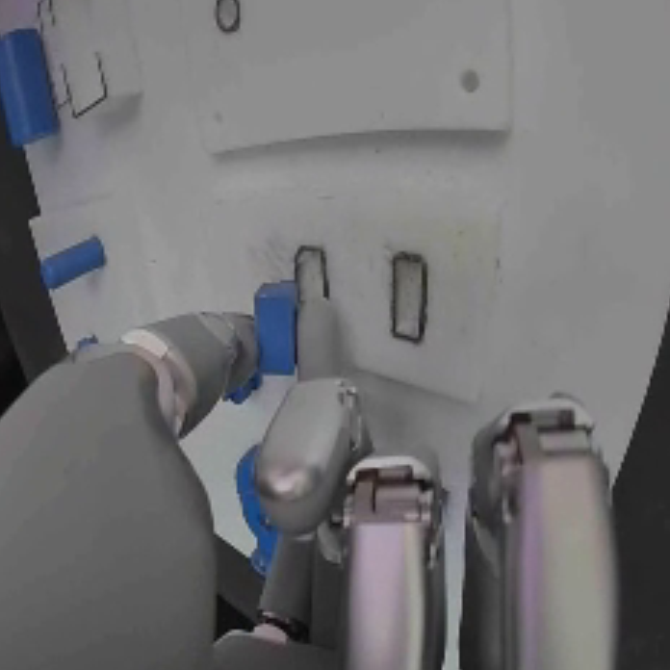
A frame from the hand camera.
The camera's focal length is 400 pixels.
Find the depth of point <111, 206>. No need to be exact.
about 0.19 m
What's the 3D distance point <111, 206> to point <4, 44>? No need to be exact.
about 0.11 m
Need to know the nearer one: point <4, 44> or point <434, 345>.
point <434, 345>
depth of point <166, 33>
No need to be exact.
about 0.14 m
